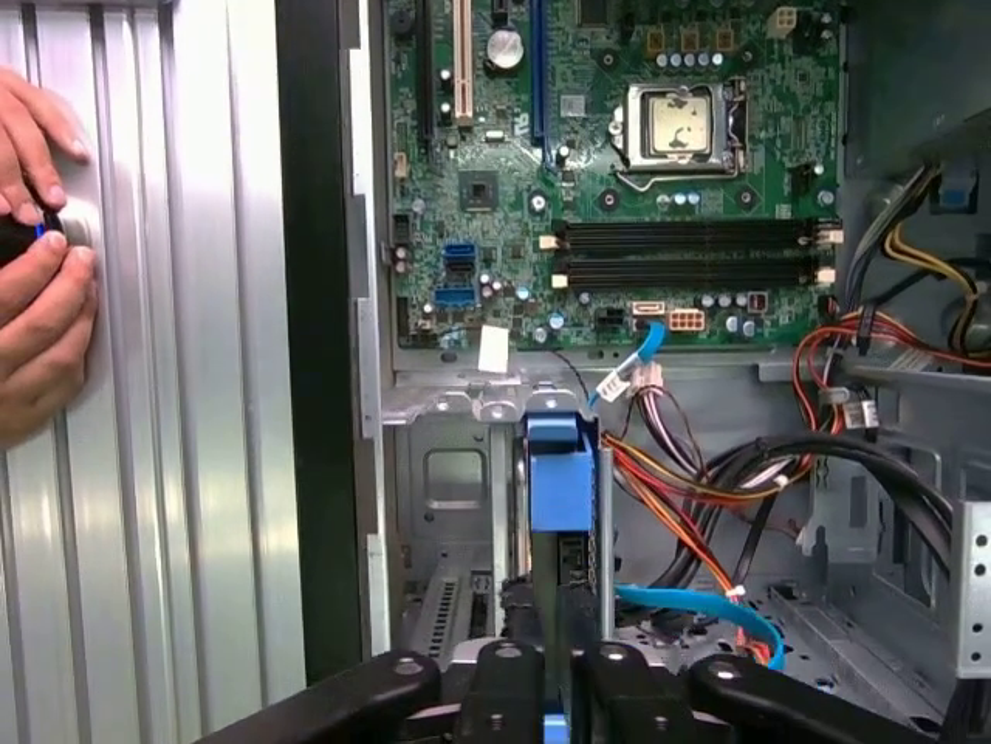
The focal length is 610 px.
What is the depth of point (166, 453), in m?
0.379
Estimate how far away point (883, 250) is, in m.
0.324
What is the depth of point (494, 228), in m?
0.347
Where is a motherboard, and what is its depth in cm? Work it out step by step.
Location: (613, 166)
Opposite edges: (390, 175), (836, 175)
Span in the image = 836 − 390 = 446 px
Physical span ≈ 25.0 cm
Depth = focal length × physical span ÷ span in the image = 610 × 25.0 ÷ 446 = 34.2 cm
